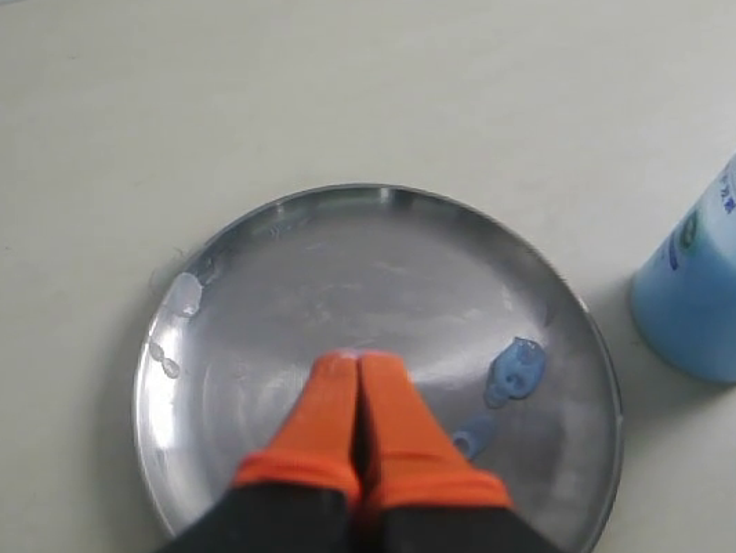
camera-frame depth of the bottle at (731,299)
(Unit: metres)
Around 0.337 m.
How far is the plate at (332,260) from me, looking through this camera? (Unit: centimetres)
I'd say 41.7 cm.
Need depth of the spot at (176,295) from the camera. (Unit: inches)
15.1 in or so.
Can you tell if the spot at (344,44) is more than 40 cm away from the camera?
Yes
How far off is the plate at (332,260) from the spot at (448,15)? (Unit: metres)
About 0.260 m, straight-line.
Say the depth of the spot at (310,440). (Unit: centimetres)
Close to 8.8 cm.
